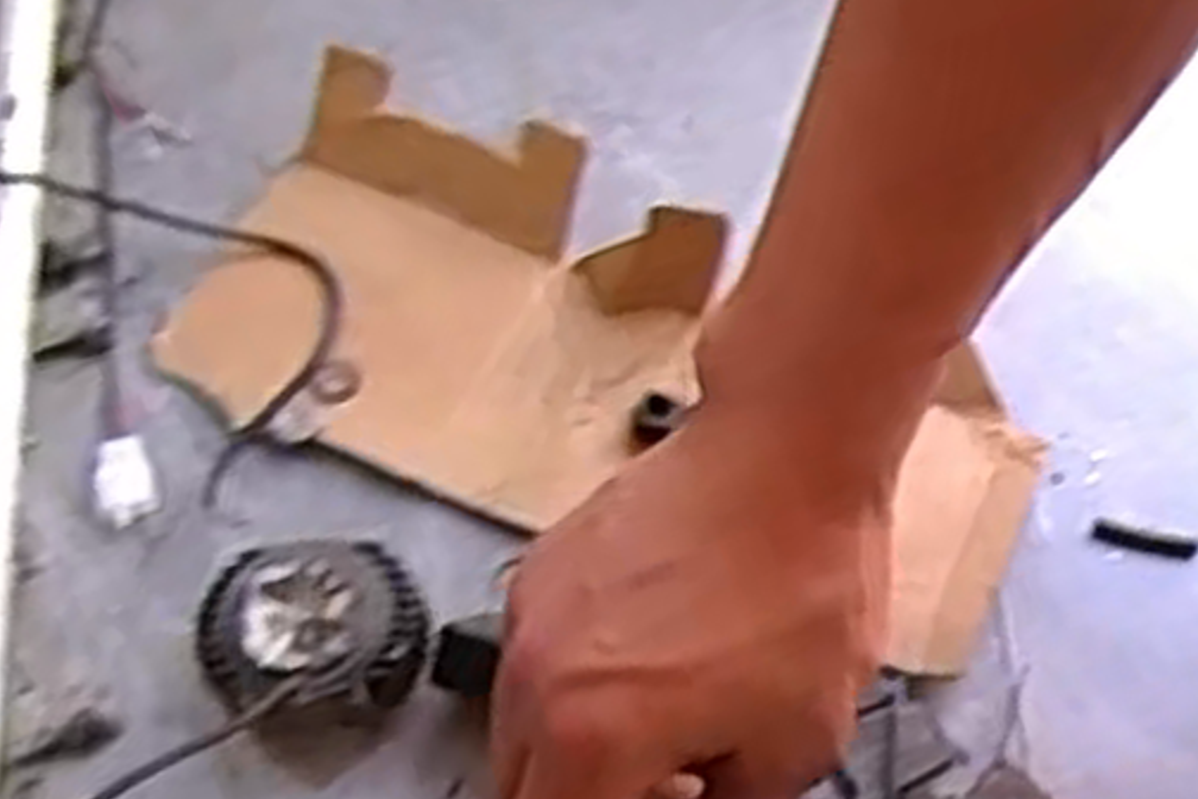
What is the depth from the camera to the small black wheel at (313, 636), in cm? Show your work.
Opposite edges: (194, 626), (432, 626)
Actual size parallel to the image plane ~ 7.5 cm
Size in the image = 432 - 194 = 238 px
Focal length ~ 1800 px
Depth = focal length * actual size / size in the image = 1800 * 7.5 / 238 = 56.7 cm
